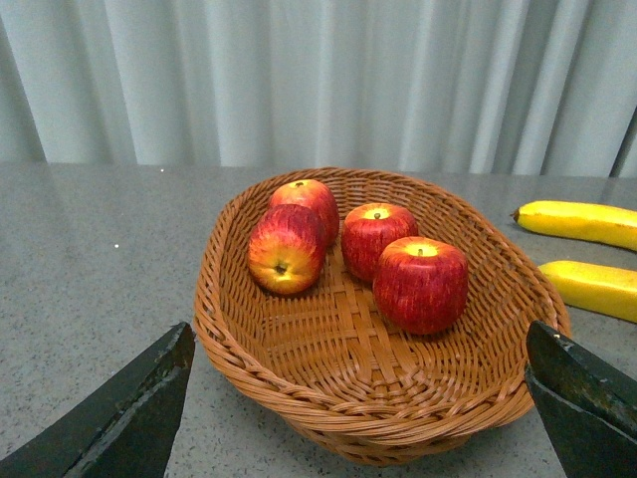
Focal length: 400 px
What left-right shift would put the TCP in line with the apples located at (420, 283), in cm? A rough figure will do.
Right by 6 centimeters
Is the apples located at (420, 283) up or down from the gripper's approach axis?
Down
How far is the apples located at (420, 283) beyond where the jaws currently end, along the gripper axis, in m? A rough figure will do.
About 0.14 meters
